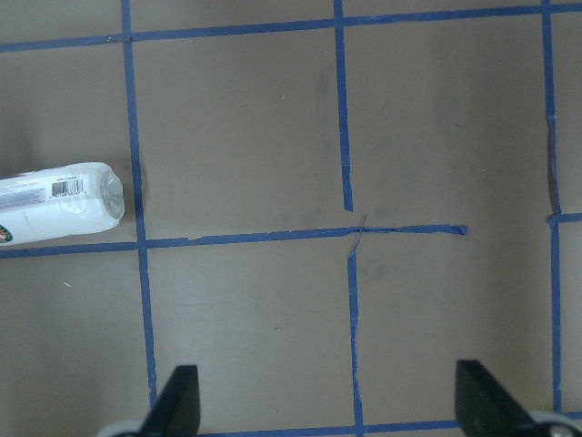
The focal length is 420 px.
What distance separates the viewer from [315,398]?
0.51 metres

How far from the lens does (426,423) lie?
0.51 m

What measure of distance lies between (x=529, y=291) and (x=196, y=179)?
411 mm

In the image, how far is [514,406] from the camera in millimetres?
114

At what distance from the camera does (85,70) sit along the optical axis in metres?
0.49

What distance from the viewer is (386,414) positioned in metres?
0.51

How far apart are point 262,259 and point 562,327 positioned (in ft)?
1.19

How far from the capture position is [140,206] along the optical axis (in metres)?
0.49

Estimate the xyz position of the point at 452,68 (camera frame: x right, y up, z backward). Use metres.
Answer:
(0.183, 0.173, -0.481)

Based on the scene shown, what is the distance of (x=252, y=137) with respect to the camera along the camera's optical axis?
0.49 m

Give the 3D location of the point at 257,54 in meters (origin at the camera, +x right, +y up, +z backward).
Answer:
(-0.039, 0.190, -0.483)

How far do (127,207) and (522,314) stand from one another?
48.1cm

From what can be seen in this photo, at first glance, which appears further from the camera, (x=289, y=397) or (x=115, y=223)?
(x=289, y=397)

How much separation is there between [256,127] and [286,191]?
8.2 cm

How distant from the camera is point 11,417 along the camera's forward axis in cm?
51.2

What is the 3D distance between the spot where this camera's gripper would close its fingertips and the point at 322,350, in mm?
355

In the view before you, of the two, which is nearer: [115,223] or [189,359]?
[115,223]

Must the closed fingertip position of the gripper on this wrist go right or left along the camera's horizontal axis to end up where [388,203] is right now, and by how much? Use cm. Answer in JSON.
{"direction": "right", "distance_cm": 10.0}

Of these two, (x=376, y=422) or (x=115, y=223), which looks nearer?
(x=115, y=223)

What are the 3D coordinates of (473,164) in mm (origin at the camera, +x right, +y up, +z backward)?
(209, 64, -487)

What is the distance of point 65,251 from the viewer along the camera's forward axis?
1.638 feet

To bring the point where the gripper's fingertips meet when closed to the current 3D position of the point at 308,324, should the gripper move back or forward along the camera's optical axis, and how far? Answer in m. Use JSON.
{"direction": "forward", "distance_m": 0.340}

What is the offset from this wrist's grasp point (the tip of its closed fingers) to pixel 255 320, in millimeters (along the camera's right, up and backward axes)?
(-55, -62, -340)

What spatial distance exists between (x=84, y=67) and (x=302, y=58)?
0.25 m
